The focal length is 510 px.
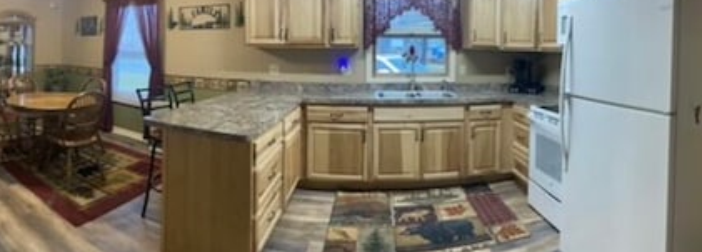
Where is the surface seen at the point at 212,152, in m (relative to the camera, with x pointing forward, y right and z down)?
(2.72, -0.73, 0.14)

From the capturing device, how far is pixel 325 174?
434 centimetres

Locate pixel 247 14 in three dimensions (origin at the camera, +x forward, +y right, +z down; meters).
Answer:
(4.73, -0.96, -1.04)

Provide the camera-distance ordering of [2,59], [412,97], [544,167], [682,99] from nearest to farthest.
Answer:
1. [682,99]
2. [544,167]
3. [412,97]
4. [2,59]

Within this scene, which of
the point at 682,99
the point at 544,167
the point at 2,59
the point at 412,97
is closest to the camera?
the point at 682,99

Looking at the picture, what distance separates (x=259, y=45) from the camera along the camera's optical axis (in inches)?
190

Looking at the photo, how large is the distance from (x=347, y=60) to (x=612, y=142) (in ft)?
9.28

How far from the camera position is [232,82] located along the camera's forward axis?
5.40 metres

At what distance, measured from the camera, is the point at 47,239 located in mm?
3295

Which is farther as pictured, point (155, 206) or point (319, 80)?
point (319, 80)

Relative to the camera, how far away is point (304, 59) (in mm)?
4971

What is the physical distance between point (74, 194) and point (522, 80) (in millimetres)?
4113

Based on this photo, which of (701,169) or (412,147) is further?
(412,147)

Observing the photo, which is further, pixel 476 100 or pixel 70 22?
pixel 70 22

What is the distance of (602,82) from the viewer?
2513 millimetres

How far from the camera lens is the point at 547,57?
499 centimetres

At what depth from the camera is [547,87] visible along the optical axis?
4.98 m

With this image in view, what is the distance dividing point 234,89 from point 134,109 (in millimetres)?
1997

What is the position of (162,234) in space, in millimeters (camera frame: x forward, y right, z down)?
(3037, -1095, 627)

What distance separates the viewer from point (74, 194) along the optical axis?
13.9 ft

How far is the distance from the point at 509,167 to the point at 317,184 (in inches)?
67.0

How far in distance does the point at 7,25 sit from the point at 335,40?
5559 mm

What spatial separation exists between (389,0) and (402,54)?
542 mm
